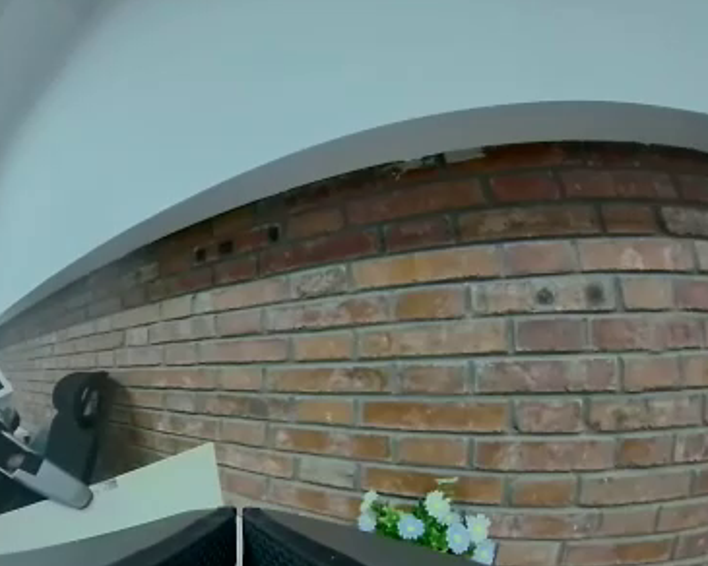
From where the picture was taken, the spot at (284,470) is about 474 millimetres away.
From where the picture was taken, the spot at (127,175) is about 547 millimetres away.
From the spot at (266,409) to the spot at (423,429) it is 289 millimetres.
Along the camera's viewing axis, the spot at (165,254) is 656 millimetres out.
